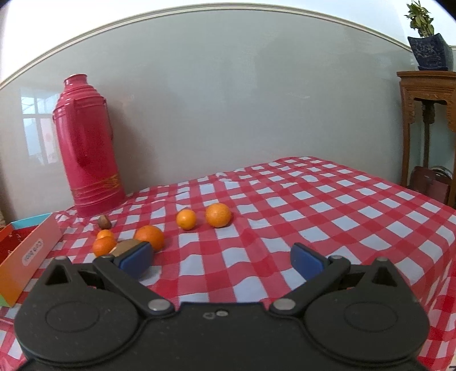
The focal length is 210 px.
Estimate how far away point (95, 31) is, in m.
0.431
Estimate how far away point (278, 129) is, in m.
0.640
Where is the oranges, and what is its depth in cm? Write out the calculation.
Location: (149, 236)
Opposite edges: (138, 228), (164, 244)
Span in the image = sqrt((164 - 138)**2 + (244 - 228)**2) = 31 px
Actual span ~ 4.2 cm
Distance = focal length * actual span / span in the image = 210 * 4.2 / 31 = 28.5 cm
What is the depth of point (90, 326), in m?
0.040
